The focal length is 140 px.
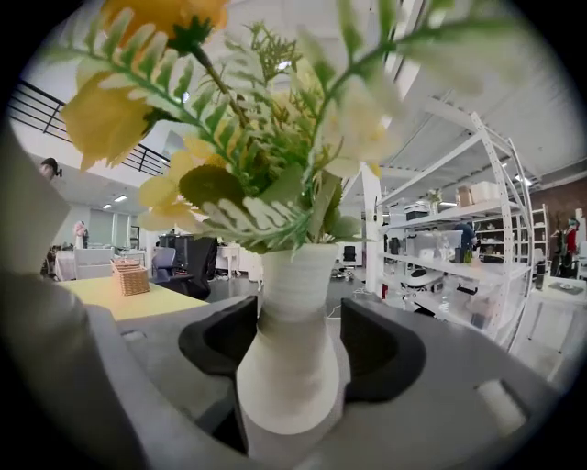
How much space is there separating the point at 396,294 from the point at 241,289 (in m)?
2.983

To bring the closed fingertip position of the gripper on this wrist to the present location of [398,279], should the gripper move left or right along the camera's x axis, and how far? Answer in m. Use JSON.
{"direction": "right", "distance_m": 1.538}

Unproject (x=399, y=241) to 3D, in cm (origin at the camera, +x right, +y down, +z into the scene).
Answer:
(141.7, 15.0, 165.0)

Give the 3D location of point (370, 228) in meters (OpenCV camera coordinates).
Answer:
(1.308, -0.053, 2.294)

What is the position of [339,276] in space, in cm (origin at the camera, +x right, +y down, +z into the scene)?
(106.8, 113.3, 324.6)

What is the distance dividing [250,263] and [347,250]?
13.286 ft

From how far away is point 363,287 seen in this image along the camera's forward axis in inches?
95.59

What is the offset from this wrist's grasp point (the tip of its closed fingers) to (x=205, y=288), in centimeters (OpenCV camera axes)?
(-90.9, 52.9, 108.3)

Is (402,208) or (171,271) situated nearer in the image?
(171,271)

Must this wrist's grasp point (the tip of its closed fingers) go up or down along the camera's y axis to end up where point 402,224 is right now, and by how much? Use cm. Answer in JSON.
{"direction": "up", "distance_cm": 13.3}

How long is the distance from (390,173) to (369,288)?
253.7 centimetres

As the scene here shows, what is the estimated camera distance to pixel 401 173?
2.643 meters

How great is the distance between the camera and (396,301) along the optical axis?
5.996 feet

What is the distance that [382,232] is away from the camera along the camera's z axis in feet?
7.076

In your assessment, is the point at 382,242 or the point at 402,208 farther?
the point at 382,242

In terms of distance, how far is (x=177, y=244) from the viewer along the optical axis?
301.5 cm

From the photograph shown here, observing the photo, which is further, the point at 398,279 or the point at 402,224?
the point at 398,279

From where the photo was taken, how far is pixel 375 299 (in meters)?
1.883

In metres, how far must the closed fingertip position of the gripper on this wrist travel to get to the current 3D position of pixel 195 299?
0.521

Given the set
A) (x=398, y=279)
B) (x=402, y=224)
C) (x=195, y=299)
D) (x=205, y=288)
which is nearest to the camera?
(x=195, y=299)

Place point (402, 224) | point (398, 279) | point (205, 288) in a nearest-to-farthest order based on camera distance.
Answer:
1. point (205, 288)
2. point (402, 224)
3. point (398, 279)

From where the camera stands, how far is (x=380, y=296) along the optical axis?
2.090m

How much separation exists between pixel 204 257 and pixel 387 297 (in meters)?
2.843

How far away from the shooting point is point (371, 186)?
7.469 feet

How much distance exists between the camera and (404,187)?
1326 mm

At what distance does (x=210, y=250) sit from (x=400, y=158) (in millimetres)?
3645

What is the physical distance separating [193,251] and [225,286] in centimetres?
148.1
